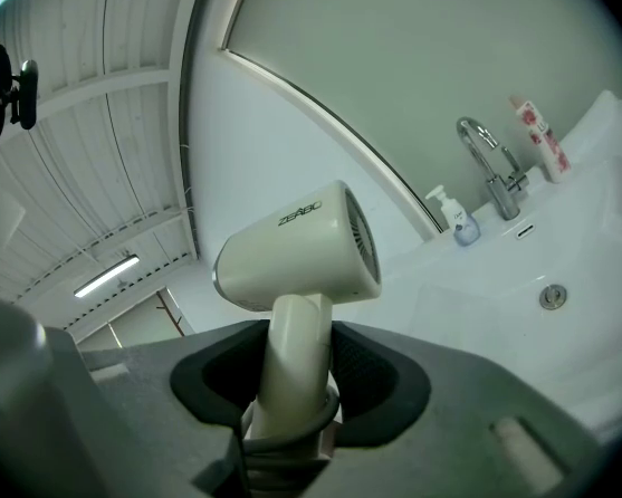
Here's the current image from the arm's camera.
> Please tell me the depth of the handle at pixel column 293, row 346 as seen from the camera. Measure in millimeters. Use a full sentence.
In this image, the depth of the handle at pixel column 293, row 346 is roughly 81 millimeters.
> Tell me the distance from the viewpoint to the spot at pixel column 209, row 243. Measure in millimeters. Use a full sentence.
Seen from the camera, the spot at pixel column 209, row 243 lies at a depth of 2505 millimeters.
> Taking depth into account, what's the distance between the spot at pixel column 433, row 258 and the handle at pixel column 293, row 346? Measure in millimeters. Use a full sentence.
The direct distance between the spot at pixel column 433, row 258 and the handle at pixel column 293, row 346 works out to 526 millimeters.
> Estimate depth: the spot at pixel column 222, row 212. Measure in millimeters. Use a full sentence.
Looking through the camera, the spot at pixel column 222, row 212 is about 1513 millimeters away.
